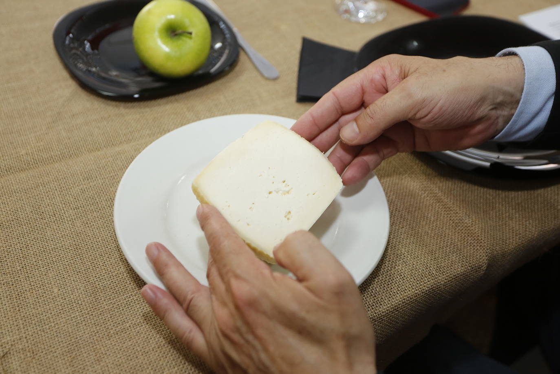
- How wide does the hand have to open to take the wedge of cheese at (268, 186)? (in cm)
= 9.8
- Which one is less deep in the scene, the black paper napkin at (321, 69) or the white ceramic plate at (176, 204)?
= white ceramic plate
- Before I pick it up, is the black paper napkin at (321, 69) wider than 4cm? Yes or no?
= Yes.
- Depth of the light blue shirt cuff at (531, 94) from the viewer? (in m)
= 0.416
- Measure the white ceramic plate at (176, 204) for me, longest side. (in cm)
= 19.9
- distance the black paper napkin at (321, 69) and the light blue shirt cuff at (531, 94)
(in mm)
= 198
